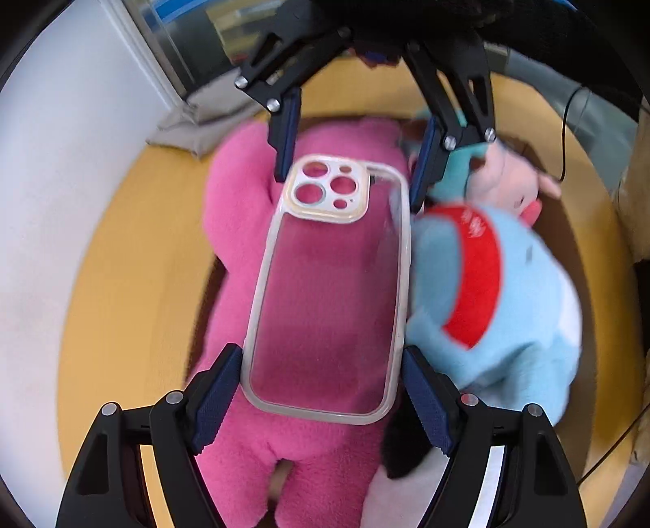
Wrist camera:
**Question:** Verify: point 343,103 has smaller depth from the camera than point 369,444. (yes/no)
**Answer:** no

**Question:** Verify: point 182,205 has smaller depth from the camera than point 501,317. (yes/no)
**Answer:** no

**Question:** Verify: point 391,212 has smaller depth from the camera than point 331,372. (yes/no)
**Answer:** no

**Question:** Say the depth of point 134,183. [cm]
**Answer:** 44.4 cm

**Question:** Based on this photo, what's the distance between point 331,372 and point 343,103 in cm?
**Answer:** 46.4 cm

**Question:** distance point 501,317 and point 369,444
[cm]
**Answer:** 10.2 cm

**Question:** How far is point 182,205 located from point 134,183 in cm?
**Answer:** 25.0 cm

